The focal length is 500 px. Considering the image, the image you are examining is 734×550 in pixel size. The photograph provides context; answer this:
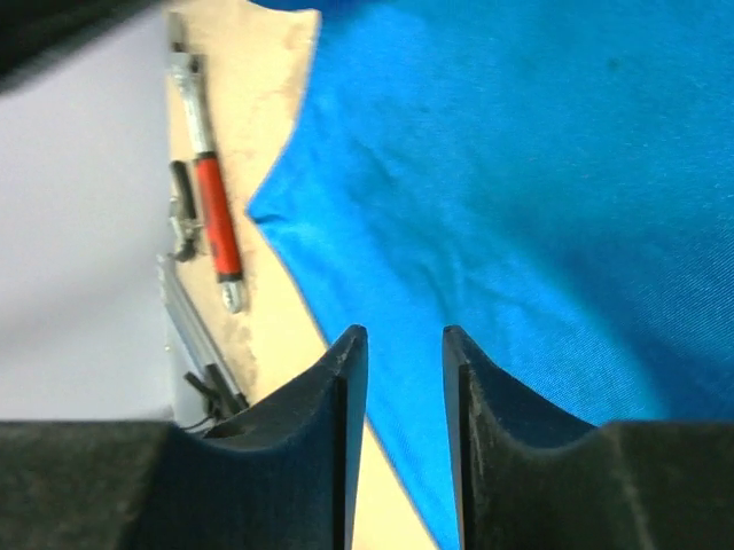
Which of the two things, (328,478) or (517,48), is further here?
(517,48)

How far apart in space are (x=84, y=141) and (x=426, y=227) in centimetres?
47.8

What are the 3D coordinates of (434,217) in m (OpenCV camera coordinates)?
(0.028, -0.024, 0.206)

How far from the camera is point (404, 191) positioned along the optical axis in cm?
22.0

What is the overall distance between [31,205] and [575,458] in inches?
25.39

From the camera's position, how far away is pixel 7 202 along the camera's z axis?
0.546 m

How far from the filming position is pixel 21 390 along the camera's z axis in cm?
66.6

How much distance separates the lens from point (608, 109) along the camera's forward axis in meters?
0.134

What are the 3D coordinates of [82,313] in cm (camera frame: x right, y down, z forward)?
(-35.8, 4.9, 65.7)

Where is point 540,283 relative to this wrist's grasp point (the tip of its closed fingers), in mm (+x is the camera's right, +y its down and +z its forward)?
(48, -15, 16)

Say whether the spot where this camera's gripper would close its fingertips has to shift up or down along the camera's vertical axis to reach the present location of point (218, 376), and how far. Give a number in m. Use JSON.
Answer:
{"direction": "down", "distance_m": 0.090}

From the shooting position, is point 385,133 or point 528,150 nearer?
point 528,150

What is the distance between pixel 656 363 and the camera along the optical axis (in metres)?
0.134

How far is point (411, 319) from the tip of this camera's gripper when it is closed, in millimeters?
82

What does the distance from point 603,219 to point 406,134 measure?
0.320 feet

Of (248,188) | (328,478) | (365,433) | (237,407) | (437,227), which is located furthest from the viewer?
(237,407)

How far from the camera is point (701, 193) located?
0.383 ft

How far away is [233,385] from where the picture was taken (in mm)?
512

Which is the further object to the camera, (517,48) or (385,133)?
(385,133)

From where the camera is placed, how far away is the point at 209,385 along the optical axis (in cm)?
54.7

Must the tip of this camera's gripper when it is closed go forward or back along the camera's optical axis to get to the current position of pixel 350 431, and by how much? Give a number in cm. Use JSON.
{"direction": "back", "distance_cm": 4.9}

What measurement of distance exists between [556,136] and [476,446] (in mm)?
111

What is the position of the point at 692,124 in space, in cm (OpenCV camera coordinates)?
(8.0, -3.7, 11.6)

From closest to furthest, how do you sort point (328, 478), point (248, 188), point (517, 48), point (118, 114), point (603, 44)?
point (328, 478) → point (603, 44) → point (517, 48) → point (248, 188) → point (118, 114)

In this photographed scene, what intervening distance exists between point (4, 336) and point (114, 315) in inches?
4.57

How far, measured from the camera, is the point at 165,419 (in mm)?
825

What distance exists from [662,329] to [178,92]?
1.551 ft
